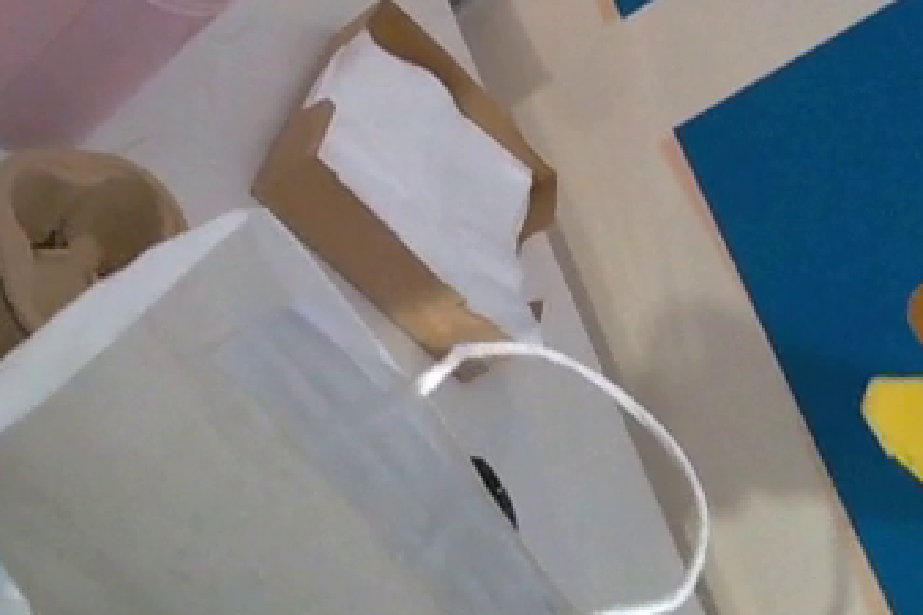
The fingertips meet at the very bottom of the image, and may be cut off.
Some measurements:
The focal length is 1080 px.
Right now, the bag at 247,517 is 25 cm from the gripper tips.
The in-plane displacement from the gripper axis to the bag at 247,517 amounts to 5 cm left and 16 cm down.
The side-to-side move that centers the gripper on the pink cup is 16 cm left.
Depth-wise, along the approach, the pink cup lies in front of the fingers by 41 cm.
